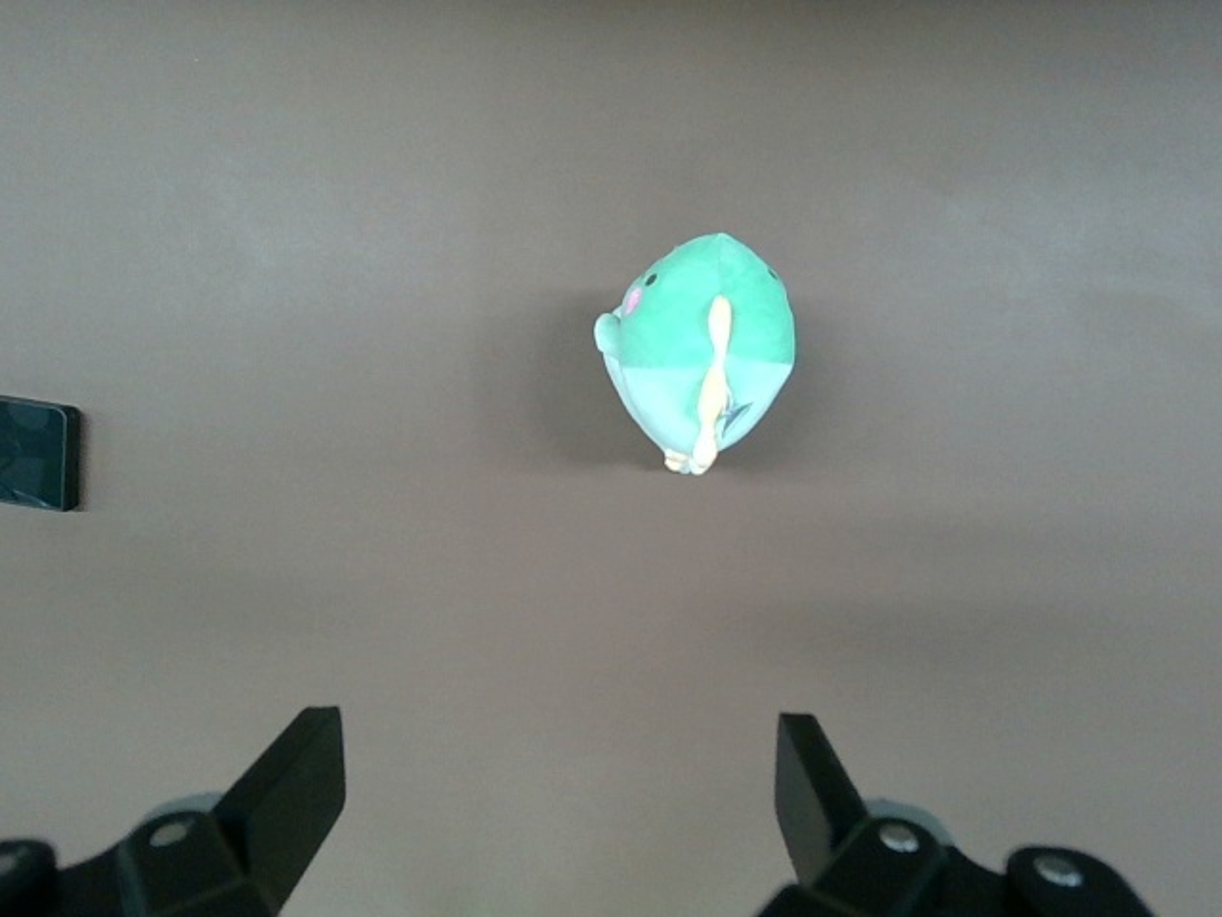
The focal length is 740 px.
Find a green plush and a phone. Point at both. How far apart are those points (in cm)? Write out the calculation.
Green plush: pixel (697, 344), depth: about 39.8 cm
Phone: pixel (41, 434), depth: about 57.8 cm
Difference in the image plane: about 50.0 cm
Depth difference = 57.8 - 39.8 = 18.0 cm
Straight-line distance = sqrt(difference in the image plane^2 + depth difference^2) = sqrt(50.0^2 + 18.0^2) = 53.1 cm
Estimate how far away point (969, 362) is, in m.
0.574
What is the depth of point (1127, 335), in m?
0.570
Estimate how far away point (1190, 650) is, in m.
0.605
